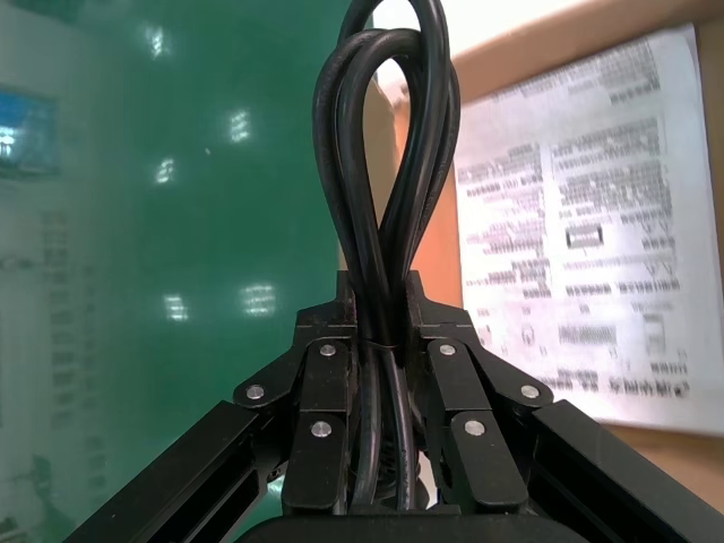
Camera distance of the spot at x=716, y=292? Roughly is fine.
10 in
Can you see whether the spot at x=332, y=434 or the spot at x=579, y=137 is farther from the camera?
The spot at x=579, y=137
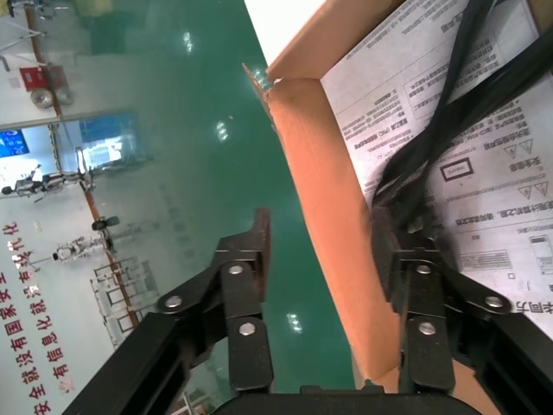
Camera distance of the spot at x=519, y=167? Roughly is fine.
7 in
Can you see whether the box wall seen at x=321, y=173 or the spot at x=448, y=386 is farther from the camera?
The box wall seen at x=321, y=173
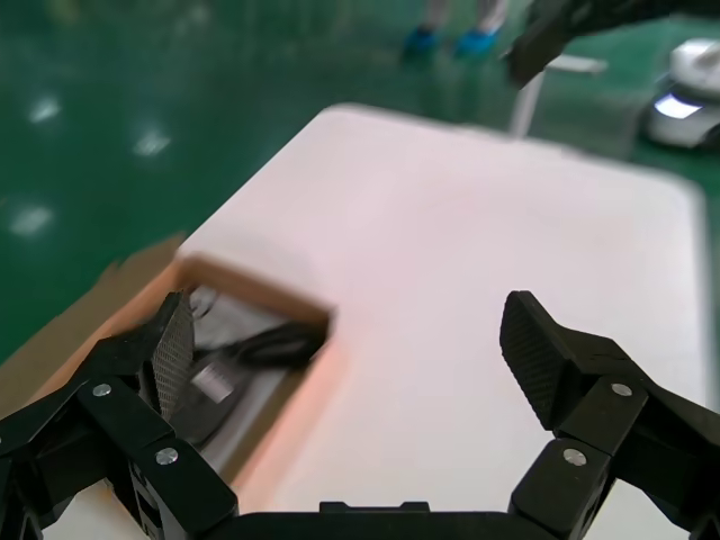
Camera distance of the spot at x=267, y=266? Roughly is fine.
23 in
Can you see whether the spot at x=284, y=192 or the spot at x=259, y=291 is farther from the camera?
The spot at x=284, y=192
